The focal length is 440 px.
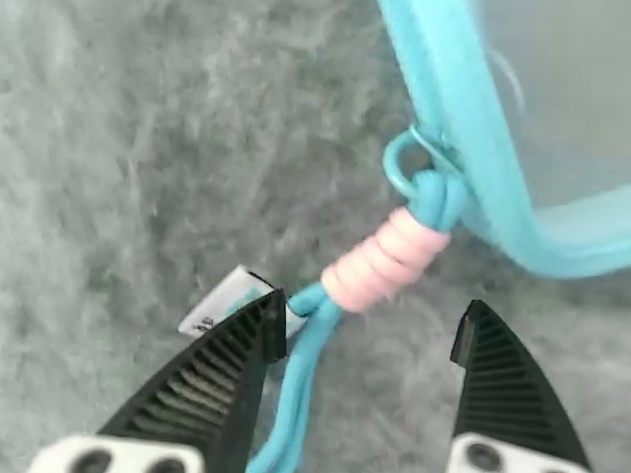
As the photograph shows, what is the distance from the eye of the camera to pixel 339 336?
0.142m

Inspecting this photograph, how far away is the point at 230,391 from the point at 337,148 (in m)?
0.070

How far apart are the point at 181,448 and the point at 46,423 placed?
0.131 meters

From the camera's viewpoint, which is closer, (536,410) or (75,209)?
(536,410)

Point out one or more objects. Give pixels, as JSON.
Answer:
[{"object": "translucent pouch", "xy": [444, 109]}]

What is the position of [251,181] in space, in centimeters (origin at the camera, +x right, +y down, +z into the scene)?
(-2.2, -1.6, 13.2)

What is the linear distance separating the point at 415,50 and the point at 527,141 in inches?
1.52

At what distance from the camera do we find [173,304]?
147 millimetres

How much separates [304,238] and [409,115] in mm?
47

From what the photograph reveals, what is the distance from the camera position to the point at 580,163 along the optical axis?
11.8cm

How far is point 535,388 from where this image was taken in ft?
0.305

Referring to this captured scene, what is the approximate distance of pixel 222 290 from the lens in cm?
14.3

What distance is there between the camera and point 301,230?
134mm

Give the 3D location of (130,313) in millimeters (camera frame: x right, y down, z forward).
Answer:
(-65, 26, 150)

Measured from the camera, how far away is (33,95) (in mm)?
133

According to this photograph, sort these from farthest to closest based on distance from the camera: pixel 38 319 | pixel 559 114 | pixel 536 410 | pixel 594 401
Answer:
pixel 38 319 > pixel 594 401 > pixel 559 114 > pixel 536 410

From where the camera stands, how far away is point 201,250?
0.460ft

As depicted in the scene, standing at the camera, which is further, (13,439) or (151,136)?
(13,439)
